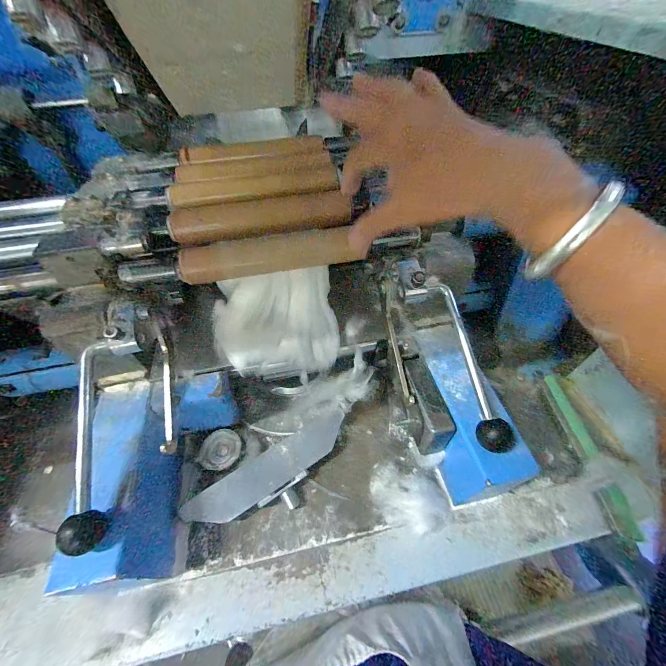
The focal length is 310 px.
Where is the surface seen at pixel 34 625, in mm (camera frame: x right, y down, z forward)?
(-269, 264, 276)

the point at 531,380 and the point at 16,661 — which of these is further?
the point at 531,380

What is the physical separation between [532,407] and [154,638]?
465 millimetres

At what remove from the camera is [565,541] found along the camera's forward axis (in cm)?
30.6

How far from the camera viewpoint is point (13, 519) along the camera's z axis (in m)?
0.32

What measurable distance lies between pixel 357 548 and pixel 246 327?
0.25 metres

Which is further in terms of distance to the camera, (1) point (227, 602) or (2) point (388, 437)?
(2) point (388, 437)

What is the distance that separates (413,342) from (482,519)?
195mm

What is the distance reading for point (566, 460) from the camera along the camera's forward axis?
1.137 ft

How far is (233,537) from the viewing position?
0.32 metres

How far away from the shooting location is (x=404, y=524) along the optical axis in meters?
0.31

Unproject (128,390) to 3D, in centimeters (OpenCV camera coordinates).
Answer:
(-20.9, 5.9, 31.2)

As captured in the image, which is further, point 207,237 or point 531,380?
point 531,380

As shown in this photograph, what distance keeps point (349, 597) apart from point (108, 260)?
37.8 centimetres

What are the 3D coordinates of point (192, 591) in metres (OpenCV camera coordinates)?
(-0.132, 0.243, 0.288)

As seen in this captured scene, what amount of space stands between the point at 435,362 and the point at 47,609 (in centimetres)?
43.6

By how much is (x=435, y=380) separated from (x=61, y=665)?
41.2 cm

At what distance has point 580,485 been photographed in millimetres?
330

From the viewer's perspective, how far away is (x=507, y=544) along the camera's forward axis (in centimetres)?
30.6

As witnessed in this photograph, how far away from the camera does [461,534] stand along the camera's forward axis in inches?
12.17

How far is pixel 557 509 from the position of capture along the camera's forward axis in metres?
0.32
